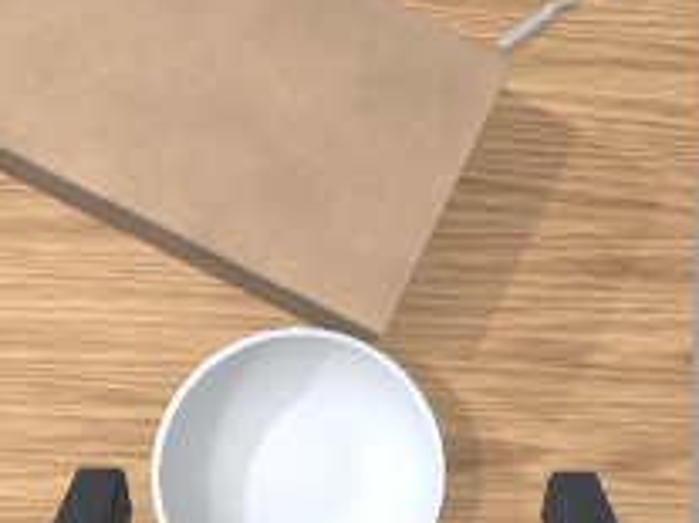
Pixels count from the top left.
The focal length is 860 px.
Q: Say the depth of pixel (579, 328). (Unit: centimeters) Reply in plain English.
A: The distance between the lens and pixel (579, 328) is 39.0 cm.
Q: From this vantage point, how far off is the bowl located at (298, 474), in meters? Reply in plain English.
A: The bowl located at (298, 474) appears at a camera distance of 0.360 m.
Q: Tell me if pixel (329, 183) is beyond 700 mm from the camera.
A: No
